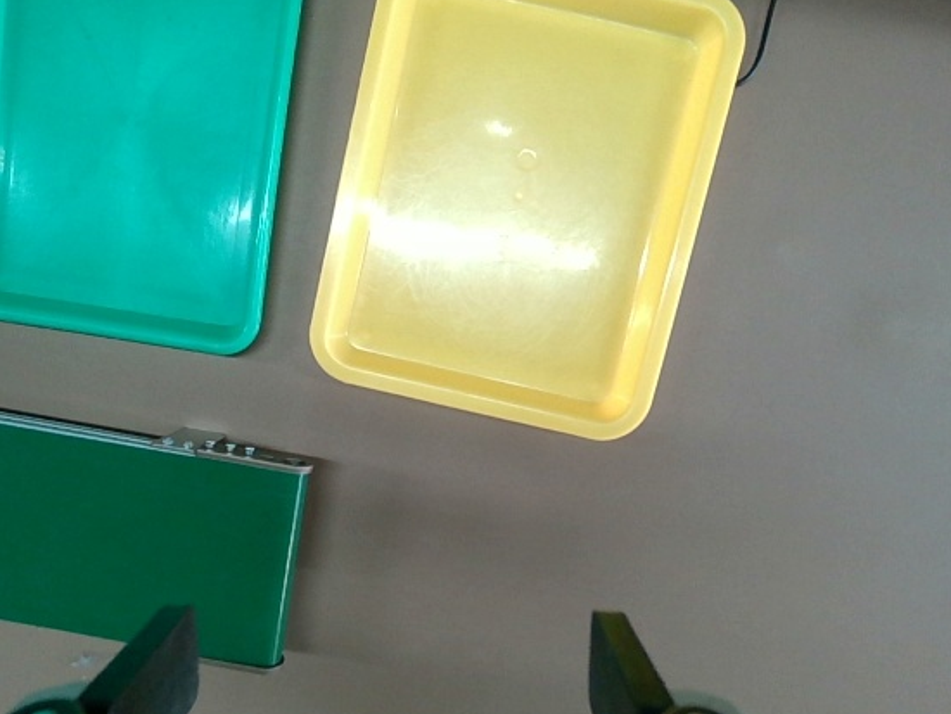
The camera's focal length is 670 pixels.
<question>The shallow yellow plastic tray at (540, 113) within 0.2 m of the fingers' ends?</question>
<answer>no</answer>
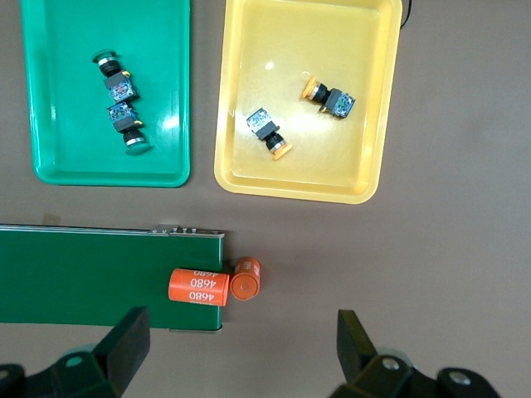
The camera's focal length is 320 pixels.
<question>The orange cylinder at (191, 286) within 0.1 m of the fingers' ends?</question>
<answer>no</answer>
